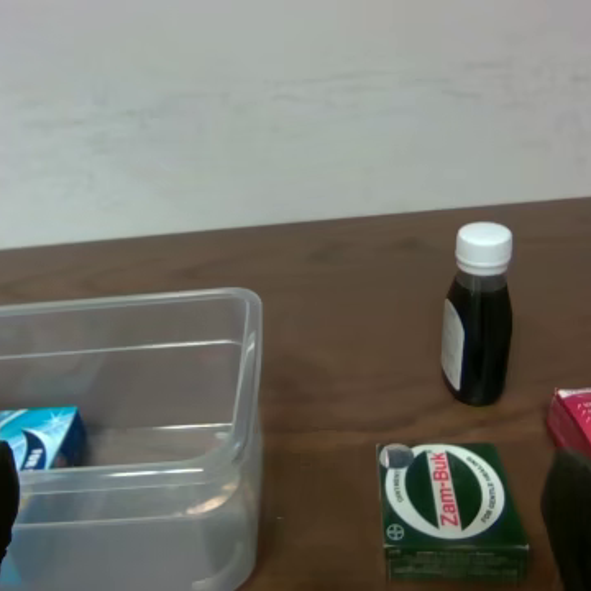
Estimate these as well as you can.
**Am I, at my fingertips, closer than 10 in to the green Zam-Buk box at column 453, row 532?**
yes

**How much more forward travel do the fingers need to be level with the dark bottle? Answer in inches.**
That'd be 8.0 in.

**State the gripper-frame displacement from the fingertips to the container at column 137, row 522. Answer in inches.**
It needs 2.2 in left, 3.7 in down and 3.0 in forward.

**For alignment with the dark bottle, would you move the gripper left or right?**
Hmm, right.

